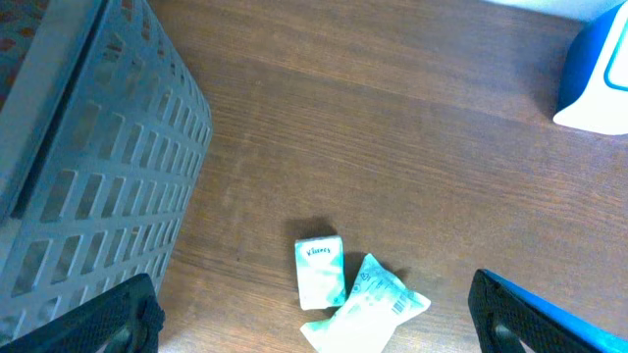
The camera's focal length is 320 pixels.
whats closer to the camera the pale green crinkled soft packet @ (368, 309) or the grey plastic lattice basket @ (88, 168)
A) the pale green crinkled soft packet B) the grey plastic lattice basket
B
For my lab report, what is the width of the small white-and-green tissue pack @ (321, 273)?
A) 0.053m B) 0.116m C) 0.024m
A
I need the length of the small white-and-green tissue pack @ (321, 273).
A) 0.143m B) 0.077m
B
